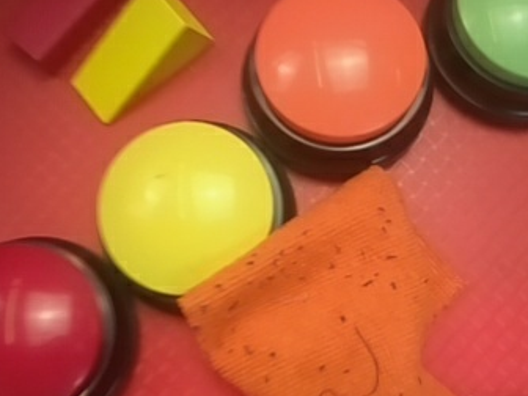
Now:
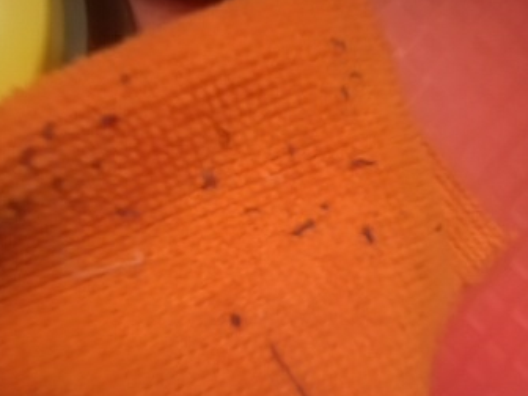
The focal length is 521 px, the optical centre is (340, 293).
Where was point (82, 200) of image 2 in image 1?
[289, 275]
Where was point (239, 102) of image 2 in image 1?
[343, 236]
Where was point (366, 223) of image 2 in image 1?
[393, 281]
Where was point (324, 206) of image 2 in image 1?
[376, 274]
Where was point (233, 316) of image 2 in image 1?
[341, 317]
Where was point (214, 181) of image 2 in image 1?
[333, 266]
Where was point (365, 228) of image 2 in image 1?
[392, 283]
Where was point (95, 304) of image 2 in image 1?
[292, 312]
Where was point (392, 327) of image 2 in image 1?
[403, 322]
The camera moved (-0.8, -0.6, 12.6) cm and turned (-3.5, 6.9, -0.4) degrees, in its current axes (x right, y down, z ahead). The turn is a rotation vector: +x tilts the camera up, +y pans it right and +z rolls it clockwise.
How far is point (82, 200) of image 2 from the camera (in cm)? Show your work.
In image 1: (289, 275)
Lens distortion: too large to triangulate
Depth by eye: about 7.0 cm
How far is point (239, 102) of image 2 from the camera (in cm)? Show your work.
In image 1: (343, 236)
Lens distortion: small
Without the rotation = (343, 236) rotated by (3.5, -6.9, 0.4) degrees = (280, 203)
Disparity in y = 203 - 102 = 101 px
Pixels from centre = 203 - 293 = -90 px
Depth = (focal length * move down - pixels from centre * move ahead) / disparity = (521 * (-0.6) - (-90) * 12.6) / 101 = (-312.6 - (-1134)) / 101 = 821.4 / 101 = 8.1 cm
